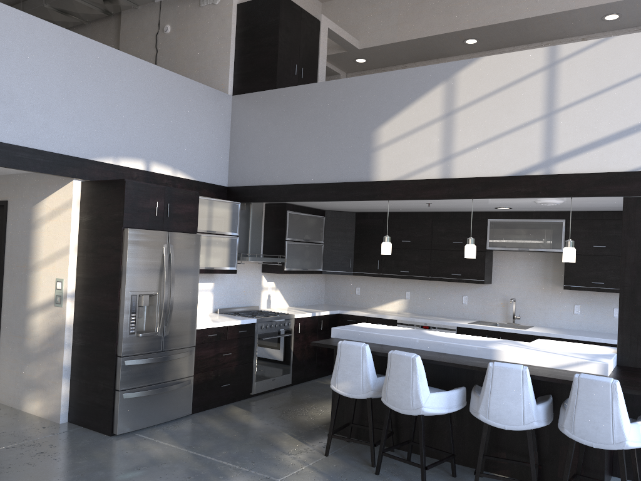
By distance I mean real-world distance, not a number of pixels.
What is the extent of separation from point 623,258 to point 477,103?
1.83 m

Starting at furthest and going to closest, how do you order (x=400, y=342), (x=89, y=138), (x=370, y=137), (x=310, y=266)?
1. (x=310, y=266)
2. (x=370, y=137)
3. (x=89, y=138)
4. (x=400, y=342)

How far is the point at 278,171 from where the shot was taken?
6262mm

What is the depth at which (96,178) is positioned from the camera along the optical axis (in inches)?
203

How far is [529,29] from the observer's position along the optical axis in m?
7.00

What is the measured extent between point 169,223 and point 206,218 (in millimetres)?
791

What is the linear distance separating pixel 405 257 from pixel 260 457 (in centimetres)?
387

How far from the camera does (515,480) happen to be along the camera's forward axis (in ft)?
12.2

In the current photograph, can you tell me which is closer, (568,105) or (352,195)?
(568,105)

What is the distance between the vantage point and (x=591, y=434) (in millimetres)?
3447

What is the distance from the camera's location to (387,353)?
438 centimetres

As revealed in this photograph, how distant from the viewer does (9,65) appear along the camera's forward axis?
177 inches

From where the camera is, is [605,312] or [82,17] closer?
[605,312]

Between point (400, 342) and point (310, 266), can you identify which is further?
point (310, 266)

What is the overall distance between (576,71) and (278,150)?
311 cm

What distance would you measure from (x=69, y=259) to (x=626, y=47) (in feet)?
16.5

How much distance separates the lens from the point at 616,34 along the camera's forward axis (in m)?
6.91

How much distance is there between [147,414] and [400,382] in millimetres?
2356

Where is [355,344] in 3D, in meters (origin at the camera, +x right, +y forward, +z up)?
(0.27, 4.39, -0.75)

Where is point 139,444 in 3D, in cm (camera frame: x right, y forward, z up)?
(-148, 454, -160)

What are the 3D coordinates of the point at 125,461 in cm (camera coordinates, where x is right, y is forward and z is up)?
(-146, 416, -159)

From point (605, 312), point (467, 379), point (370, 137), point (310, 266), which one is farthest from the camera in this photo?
point (310, 266)

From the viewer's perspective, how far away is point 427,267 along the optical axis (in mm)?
7363
